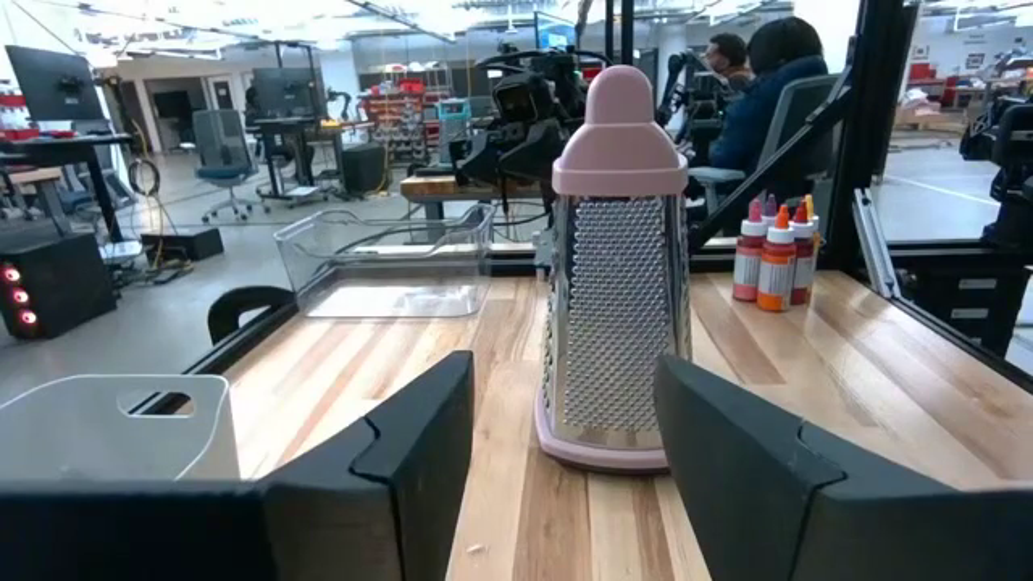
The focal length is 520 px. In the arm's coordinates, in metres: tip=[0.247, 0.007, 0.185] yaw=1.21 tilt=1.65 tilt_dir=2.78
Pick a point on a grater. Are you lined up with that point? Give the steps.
Grater: pixel (618, 280)
Going straight down, the gripper lands: below the image
Error right in the image ≈ 0.047 m
Error up in the image ≈ 0.211 m
Image right, in the arm's axes = (cos(yaw), sin(yaw)) = (cos(1.21), sin(1.21)) = (0.353, 0.936)
Image up, in the arm's axes = (-sin(yaw), cos(yaw)) = (-0.936, 0.353)
Move = error right * image right + error up * image up = 0.047 * (0.353, 0.936) + 0.211 * (-0.936, 0.353) = (-0.181, 0.118) m
Target = tip + move = (0.247, 0.007) + (-0.181, 0.118) = (0.066, 0.125) m
Distance to move = sqrt((-0.181)^2 + 0.118^2) = 0.216 m
Lined up (within 0.02 m)? 0.216 >= 0.02, so no
